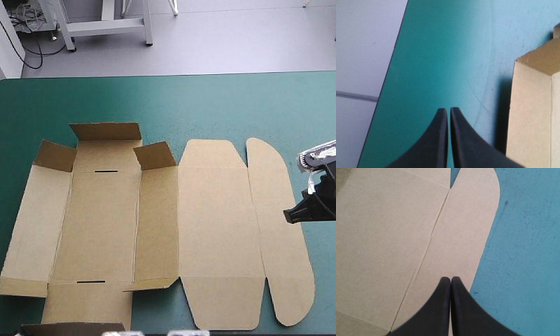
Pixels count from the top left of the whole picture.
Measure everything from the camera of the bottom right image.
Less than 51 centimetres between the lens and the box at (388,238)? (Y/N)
Y
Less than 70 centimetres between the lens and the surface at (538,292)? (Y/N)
Y
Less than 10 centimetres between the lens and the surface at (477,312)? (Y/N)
Y
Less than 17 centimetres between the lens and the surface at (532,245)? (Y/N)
N
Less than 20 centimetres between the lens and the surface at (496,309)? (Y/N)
N
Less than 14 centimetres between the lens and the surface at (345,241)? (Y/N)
N
